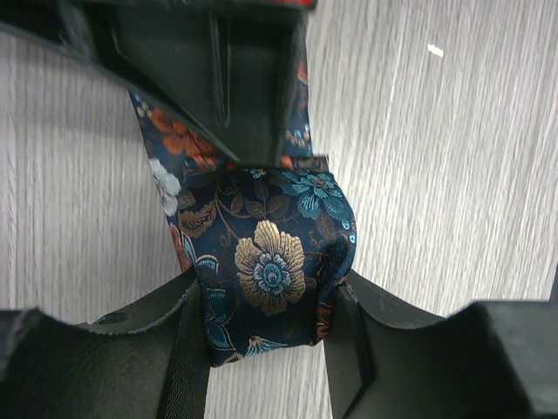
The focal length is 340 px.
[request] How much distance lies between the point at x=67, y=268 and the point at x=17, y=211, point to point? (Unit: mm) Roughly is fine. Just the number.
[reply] 33
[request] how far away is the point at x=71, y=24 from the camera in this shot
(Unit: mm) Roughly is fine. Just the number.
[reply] 89
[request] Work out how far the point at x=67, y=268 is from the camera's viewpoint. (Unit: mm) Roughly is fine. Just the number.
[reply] 157
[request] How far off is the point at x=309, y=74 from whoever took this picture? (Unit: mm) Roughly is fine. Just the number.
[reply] 161
